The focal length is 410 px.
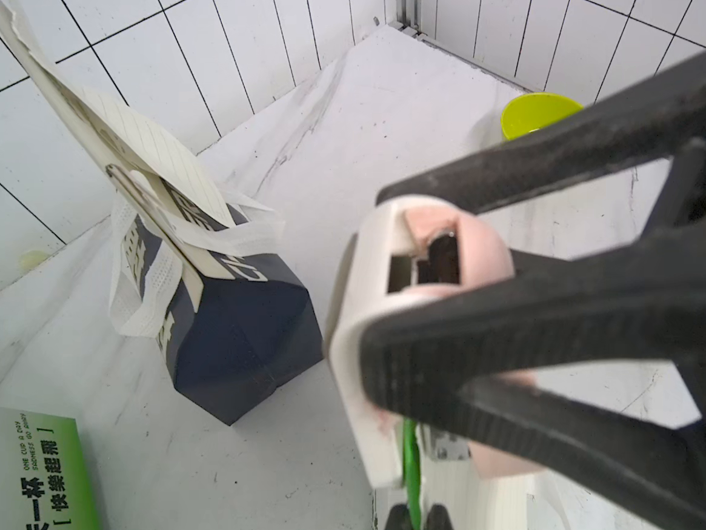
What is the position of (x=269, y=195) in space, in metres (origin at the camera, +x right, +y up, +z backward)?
(-0.089, 0.073, -0.493)

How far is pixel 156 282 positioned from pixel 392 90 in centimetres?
43.6

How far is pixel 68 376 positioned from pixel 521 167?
443 millimetres

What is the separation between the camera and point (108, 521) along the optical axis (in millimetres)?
327

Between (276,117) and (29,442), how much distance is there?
408 millimetres

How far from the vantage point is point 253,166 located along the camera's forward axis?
1.707 ft

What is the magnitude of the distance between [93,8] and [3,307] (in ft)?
0.898

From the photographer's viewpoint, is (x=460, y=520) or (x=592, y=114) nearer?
(x=592, y=114)

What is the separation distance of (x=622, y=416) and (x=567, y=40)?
2.113ft

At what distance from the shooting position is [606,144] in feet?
0.206

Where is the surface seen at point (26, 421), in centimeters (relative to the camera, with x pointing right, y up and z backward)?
(-22.8, -10.6, -32.3)

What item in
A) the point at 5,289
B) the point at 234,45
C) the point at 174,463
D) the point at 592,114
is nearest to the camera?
the point at 592,114

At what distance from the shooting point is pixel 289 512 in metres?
0.314

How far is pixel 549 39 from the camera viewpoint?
0.579 m

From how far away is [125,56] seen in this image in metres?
0.463

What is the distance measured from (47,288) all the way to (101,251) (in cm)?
5.6

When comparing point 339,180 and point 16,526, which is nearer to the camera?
point 16,526

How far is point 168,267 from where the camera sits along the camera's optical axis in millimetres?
245

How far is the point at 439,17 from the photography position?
691 mm

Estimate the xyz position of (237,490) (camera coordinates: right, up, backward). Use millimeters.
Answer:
(-88, -167, -328)

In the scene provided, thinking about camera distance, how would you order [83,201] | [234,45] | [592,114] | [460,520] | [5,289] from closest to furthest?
1. [592,114]
2. [460,520]
3. [5,289]
4. [83,201]
5. [234,45]

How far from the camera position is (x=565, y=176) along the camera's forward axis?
0.066 meters

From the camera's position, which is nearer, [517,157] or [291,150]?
[517,157]
